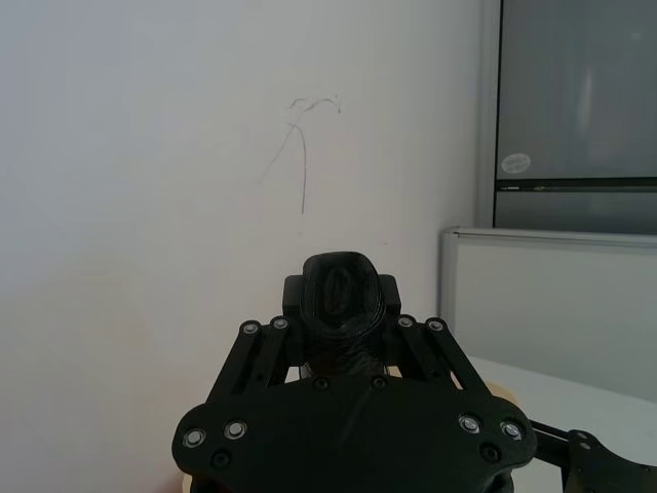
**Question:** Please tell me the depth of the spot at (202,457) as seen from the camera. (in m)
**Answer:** 0.101 m

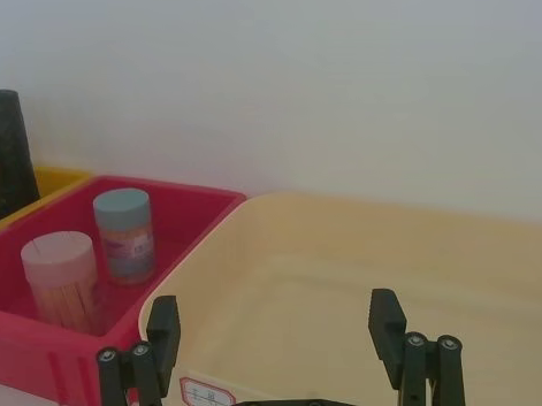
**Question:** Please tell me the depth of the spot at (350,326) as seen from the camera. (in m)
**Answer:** 0.374 m

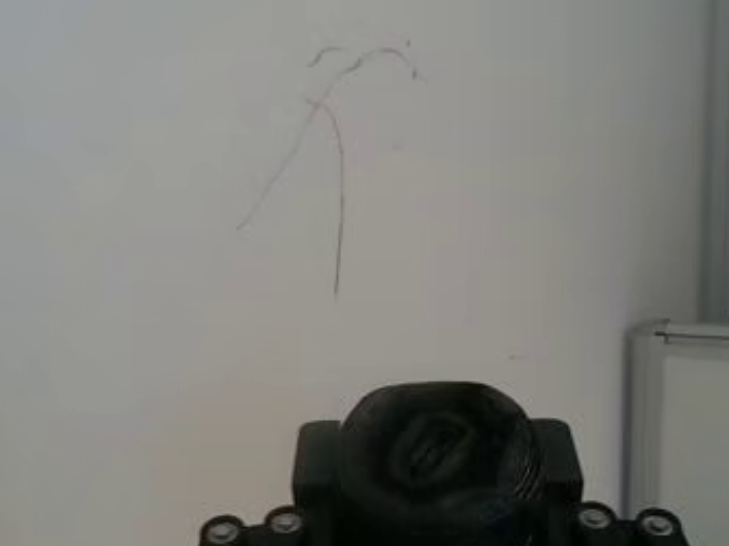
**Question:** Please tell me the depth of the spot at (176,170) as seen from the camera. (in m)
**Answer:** 0.395 m

